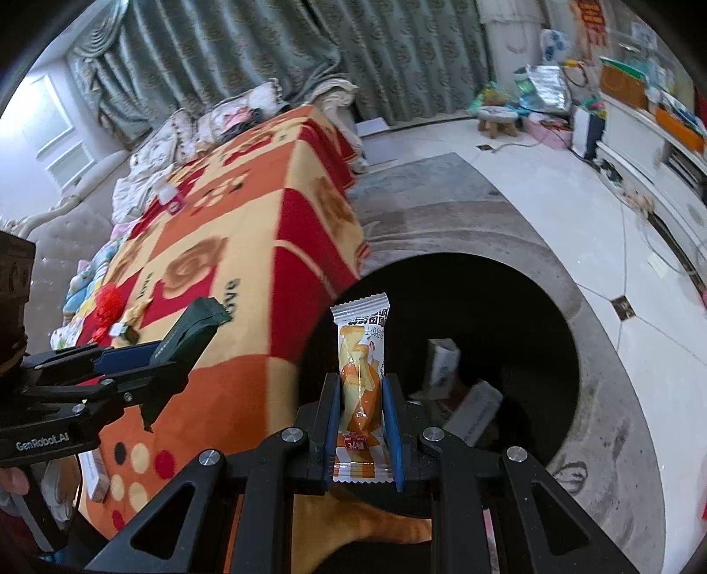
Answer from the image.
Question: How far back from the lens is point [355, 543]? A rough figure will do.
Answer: Roughly 15 cm

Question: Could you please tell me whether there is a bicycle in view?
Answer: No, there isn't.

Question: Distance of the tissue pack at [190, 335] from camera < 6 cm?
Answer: No

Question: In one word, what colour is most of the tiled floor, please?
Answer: White

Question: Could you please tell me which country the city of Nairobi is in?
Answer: Kenya

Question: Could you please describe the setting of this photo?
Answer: It is a bedroom with a large bed, long curtains and a tiled floor.

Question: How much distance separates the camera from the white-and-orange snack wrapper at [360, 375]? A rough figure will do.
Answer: Roughly 11 cm

